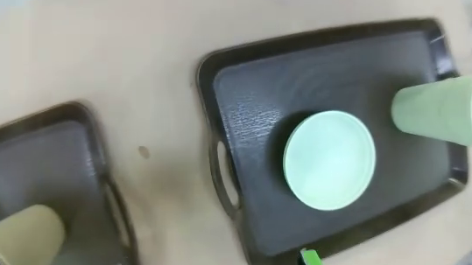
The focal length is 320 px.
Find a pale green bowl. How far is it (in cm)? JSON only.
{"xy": [330, 152], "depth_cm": 35.8}
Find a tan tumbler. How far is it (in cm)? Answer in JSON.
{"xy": [11, 253], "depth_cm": 21.0}
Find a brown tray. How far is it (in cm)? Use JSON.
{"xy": [44, 158], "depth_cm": 34.1}
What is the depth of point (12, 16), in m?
0.314
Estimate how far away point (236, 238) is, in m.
0.401
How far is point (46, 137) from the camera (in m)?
0.339
